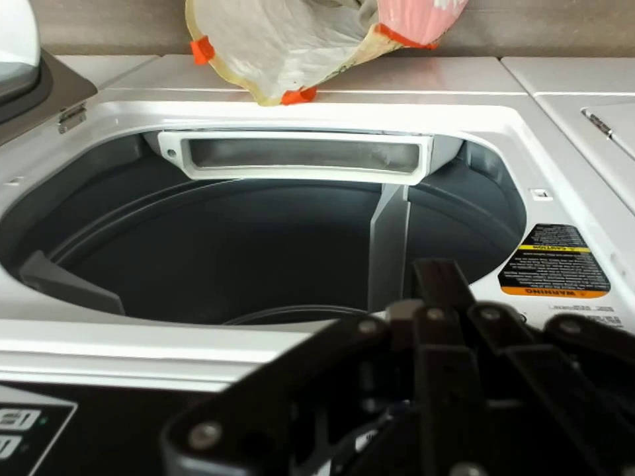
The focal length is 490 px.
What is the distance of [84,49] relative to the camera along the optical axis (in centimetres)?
108.1

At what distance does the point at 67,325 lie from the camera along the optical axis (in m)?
0.31

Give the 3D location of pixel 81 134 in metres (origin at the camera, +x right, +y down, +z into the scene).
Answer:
(-0.298, -0.131, 0.633)

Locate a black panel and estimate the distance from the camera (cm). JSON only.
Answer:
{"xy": [122, 417], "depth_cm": 25.1}

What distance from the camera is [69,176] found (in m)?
0.60

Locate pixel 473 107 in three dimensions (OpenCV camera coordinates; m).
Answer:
(0.220, -0.184, 0.674)

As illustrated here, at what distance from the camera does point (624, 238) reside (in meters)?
0.38

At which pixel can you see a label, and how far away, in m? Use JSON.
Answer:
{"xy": [553, 261], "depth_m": 0.387}

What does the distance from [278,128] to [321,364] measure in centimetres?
62.3

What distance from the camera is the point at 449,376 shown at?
0.306 feet

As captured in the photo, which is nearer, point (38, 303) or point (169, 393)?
point (169, 393)

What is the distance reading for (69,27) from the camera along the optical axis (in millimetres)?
1062

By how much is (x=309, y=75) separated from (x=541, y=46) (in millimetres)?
577

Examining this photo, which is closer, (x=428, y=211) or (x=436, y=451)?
(x=436, y=451)

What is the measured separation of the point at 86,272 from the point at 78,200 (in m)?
0.11

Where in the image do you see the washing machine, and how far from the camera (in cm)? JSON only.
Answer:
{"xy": [116, 341], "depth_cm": 29.6}

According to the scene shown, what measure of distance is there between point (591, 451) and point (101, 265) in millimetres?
745

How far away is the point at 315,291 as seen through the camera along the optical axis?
38.89 inches

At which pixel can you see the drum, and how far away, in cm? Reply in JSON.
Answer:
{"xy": [235, 257], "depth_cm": 91.5}

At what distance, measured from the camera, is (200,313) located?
925mm

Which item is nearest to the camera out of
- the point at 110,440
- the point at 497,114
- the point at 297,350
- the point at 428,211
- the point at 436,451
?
the point at 436,451
